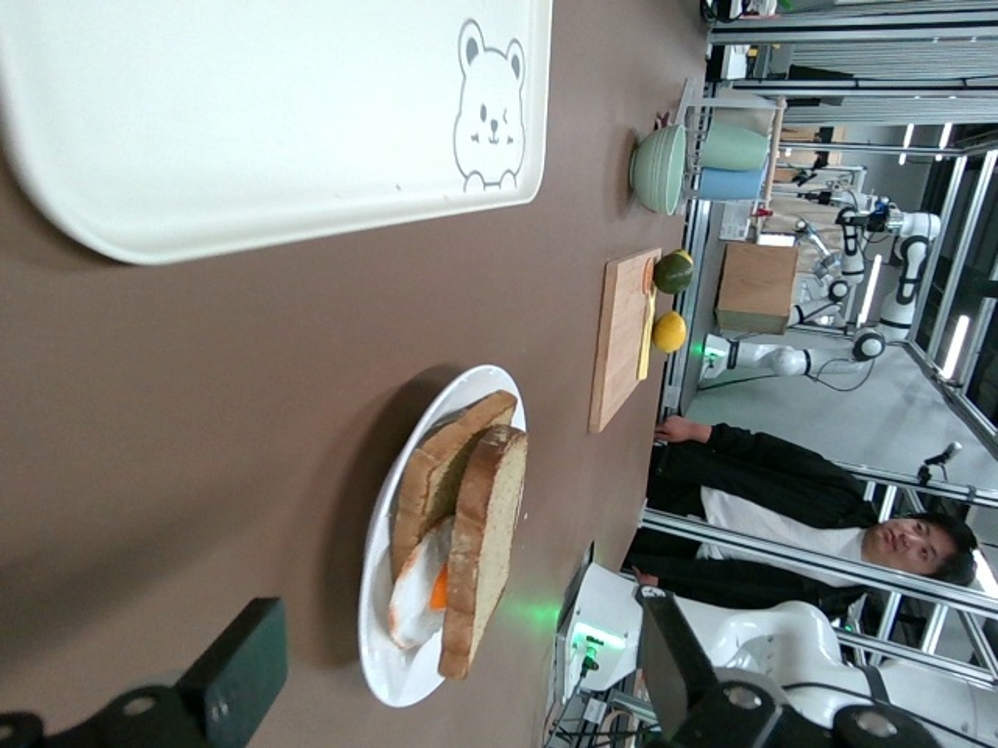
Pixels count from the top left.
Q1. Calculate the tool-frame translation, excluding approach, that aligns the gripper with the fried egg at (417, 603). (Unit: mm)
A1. Left by 43 millimeters, down by 92 millimeters

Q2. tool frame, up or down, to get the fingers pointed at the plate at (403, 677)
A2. Down

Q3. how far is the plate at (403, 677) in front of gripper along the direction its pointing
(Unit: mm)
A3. 200 millimeters

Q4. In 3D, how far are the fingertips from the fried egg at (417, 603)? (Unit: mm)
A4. 222 millimeters

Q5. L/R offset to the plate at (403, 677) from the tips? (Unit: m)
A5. Left by 0.053 meters

